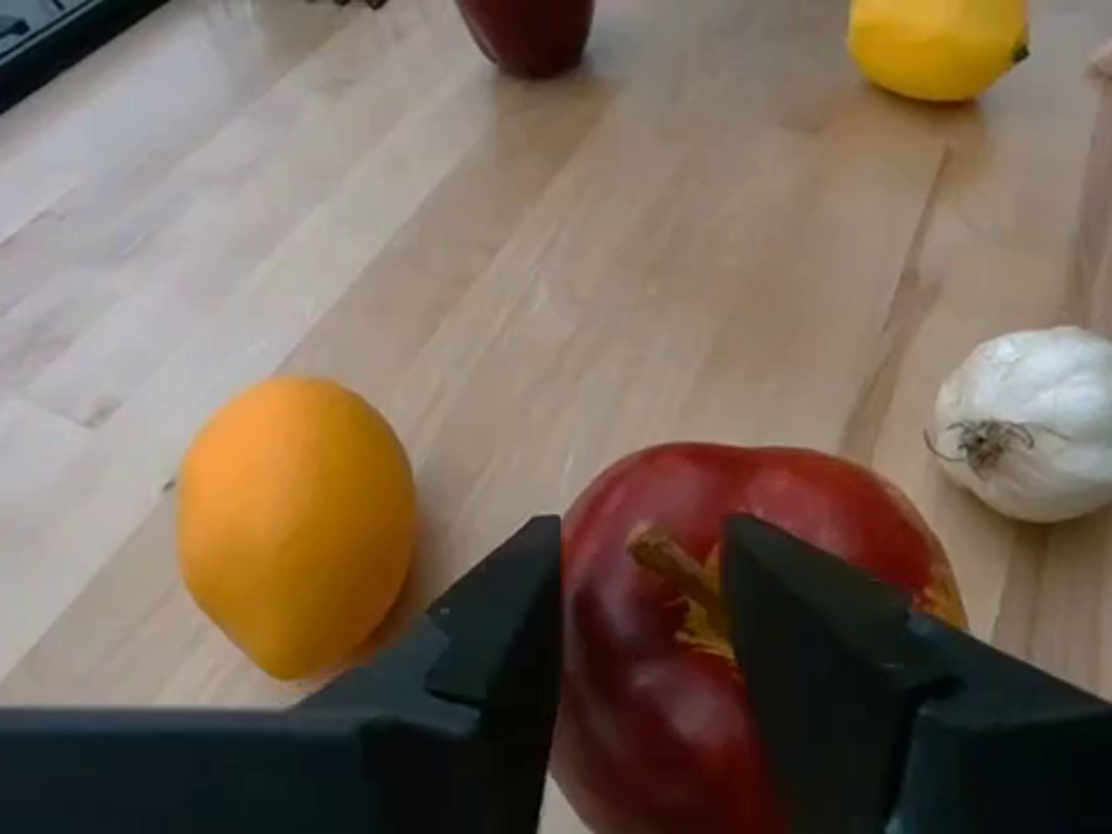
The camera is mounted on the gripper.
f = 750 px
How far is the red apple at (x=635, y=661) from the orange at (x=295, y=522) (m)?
0.095
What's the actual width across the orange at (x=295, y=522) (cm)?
6.1
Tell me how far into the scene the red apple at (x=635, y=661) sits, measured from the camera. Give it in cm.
10.3
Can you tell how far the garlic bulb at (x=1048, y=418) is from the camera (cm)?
16.2
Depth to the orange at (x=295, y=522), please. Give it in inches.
6.5
